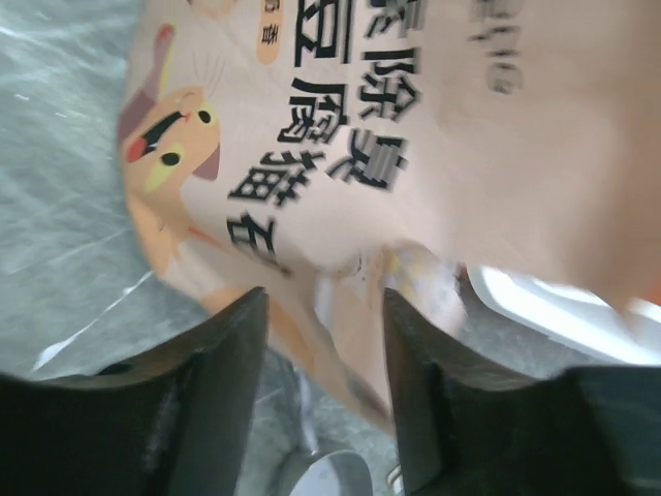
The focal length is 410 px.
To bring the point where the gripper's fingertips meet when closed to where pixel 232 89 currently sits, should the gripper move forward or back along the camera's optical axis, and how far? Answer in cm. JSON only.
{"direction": "forward", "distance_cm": 1.9}

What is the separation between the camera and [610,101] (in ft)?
0.280

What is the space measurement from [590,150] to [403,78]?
0.064 m

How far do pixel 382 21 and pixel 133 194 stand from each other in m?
0.129

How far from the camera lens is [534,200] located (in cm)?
10.2

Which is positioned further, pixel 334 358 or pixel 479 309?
pixel 479 309

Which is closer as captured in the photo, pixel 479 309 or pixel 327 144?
pixel 327 144

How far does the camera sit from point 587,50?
0.088m

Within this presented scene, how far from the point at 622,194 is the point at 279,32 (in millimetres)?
129

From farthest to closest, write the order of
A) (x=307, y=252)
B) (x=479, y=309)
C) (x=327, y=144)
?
(x=479, y=309) > (x=327, y=144) > (x=307, y=252)

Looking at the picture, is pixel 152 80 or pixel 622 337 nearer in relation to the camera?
pixel 152 80

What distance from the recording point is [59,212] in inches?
9.65

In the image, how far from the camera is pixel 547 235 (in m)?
0.102

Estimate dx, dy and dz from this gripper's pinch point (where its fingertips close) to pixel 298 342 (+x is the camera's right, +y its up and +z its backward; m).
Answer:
(-0.011, -0.022, -0.022)

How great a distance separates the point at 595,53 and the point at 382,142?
6.4 cm

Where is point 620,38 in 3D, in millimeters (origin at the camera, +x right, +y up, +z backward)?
(57, 42, -82)

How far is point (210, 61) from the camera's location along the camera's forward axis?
0.173 metres

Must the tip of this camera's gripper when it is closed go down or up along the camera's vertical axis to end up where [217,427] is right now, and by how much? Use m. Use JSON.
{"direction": "down", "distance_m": 0.022}

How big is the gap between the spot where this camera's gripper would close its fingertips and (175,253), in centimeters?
7.7

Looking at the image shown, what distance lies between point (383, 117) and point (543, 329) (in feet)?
0.899

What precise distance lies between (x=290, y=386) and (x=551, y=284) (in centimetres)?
26.6

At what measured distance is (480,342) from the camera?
0.451 meters

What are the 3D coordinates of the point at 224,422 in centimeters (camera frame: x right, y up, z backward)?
(-2.7, -4.1, -9.4)

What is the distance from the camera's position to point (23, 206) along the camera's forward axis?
236mm

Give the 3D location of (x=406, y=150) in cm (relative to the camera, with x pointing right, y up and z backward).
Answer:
(2.2, 3.1, -13.0)

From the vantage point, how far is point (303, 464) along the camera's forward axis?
331 mm

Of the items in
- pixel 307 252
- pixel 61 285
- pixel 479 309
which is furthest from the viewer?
pixel 479 309
